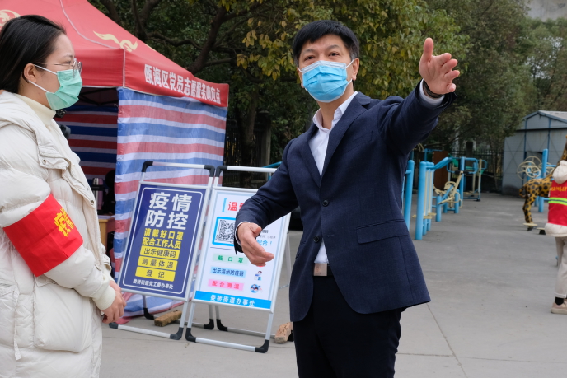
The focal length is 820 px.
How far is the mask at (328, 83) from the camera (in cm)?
238.0
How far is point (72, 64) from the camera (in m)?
2.09
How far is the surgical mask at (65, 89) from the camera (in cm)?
211.0
